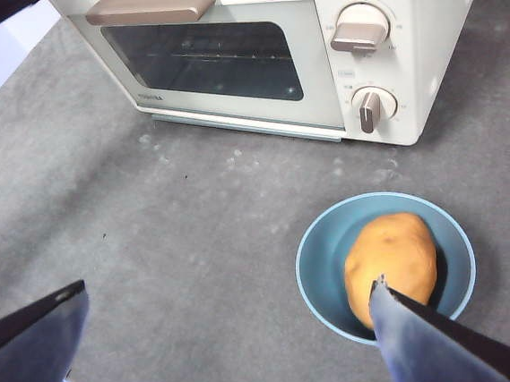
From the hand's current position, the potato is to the right.
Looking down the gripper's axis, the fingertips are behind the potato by 14 cm.
